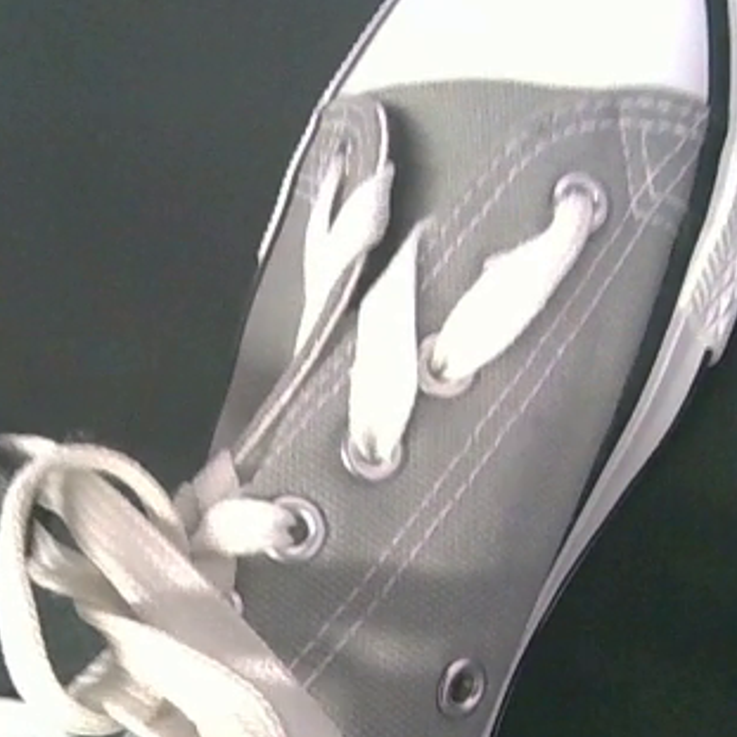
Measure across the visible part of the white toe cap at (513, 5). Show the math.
True span ≈ 5.6 cm
Opposite edges: (398, 4), (706, 8)
Span in pixels = √((706 − 398)² + (8 − 4)²) = 308 px
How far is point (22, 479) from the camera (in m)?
0.13
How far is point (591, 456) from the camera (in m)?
0.14
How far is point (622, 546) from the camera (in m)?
0.17
